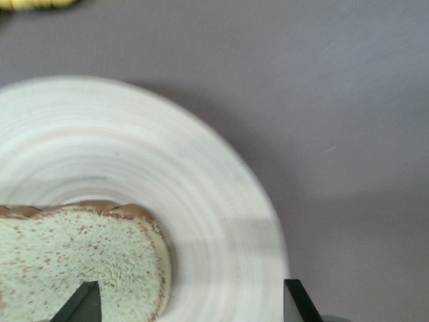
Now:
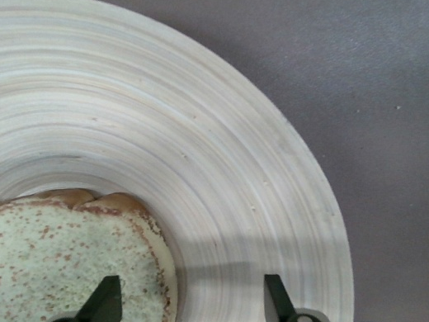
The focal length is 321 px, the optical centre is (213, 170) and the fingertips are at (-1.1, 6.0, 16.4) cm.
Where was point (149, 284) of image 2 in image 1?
[150, 267]
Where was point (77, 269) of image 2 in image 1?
[102, 256]
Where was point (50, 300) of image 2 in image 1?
[82, 277]
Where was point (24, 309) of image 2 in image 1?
[64, 282]
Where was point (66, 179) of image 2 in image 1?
[96, 193]
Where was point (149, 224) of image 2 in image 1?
[152, 227]
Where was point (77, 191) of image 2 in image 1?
[103, 202]
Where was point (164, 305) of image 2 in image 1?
[161, 283]
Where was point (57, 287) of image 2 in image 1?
[87, 268]
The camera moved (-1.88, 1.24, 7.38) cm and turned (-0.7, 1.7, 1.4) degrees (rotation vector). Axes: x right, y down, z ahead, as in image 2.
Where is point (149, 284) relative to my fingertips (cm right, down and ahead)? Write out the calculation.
Same point in image 1: (150, 267)
Lens distortion: small
With the camera's turn undone = (150, 267) rotated by (0.7, -1.7, -1.4) degrees = (143, 265)
Disparity in y = 265 − 284 = -19 px
Pixels from centre = 265 − 170 = 95 px
Depth = (focal length × move down − pixels from centre × move ahead) ÷ disparity = (321 × 1.24 − 95 × 7.38) ÷ (-19) = (398.04 − 701.1) ÷ (-19) = -303.06 ÷ (-19) = 16.0 cm
Right of the camera = (x − centre x) × depth ÷ focal length = (149 − 213) × 16.0 ÷ 321 = -3.2 cm
Down from the camera = (y − centre y) × depth ÷ focal length = (284 − 170) × 16.0 ÷ 321 = 5.7 cm
From the fingertips = (right, down, depth) − fingertips = (-3.2, 5.7, 16.0) − (-1.1, 6.0, 16.4) = (-2.1, -0.3, -0.4) cm
Between the fingers? maybe
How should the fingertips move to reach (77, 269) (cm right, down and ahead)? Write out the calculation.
Same point in image 1: (102, 256)
Lens distortion: small
With the camera's turn undone = (102, 256) rotated by (0.7, -1.7, -1.4) degrees = (94, 256)
Disparity in x = 94 − 77 = 17 px
Pixels from centre = 94 − 213 = -119 px
Depth = (focal length × move right − pixels from centre × move ahead) ÷ disparity = (321 × (-1.88) − (-119) × 7.38) ÷ 17 = (-603.48 − (-878.22)) ÷ 17 = 274.74 ÷ 17 = 16.2 cm
Right of the camera = (x − centre x) × depth ÷ focal length = (77 − 213) × 16.2 ÷ 321 = -6.9 cm
Down from the camera = (y − centre y) × depth ÷ focal length = (269 − 170) × 16.2 ÷ 321 = 5.0 cm
From the fingertips = (right, down, depth) − fingertips = (-6.9, 5.0, 16.2) − (-1.1, 6.0, 16.4) = (-5.8, -1.0, -0.2) cm
Between the fingers? no
